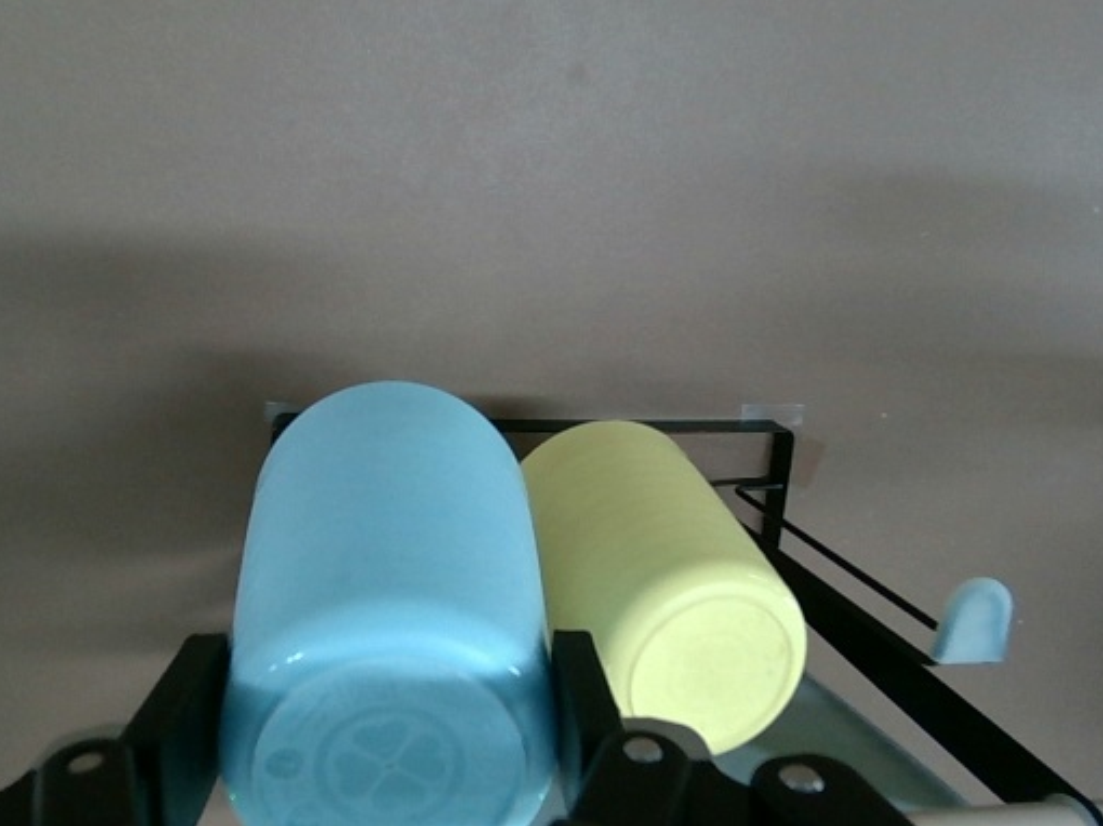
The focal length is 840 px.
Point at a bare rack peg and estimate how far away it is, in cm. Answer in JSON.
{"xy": [974, 621], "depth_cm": 25.5}
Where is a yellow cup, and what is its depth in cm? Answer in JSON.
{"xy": [662, 571], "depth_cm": 20.9}
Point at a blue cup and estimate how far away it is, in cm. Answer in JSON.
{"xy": [383, 628], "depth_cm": 12.7}
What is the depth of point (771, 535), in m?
0.402
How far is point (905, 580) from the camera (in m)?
0.425
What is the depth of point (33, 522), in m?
0.334
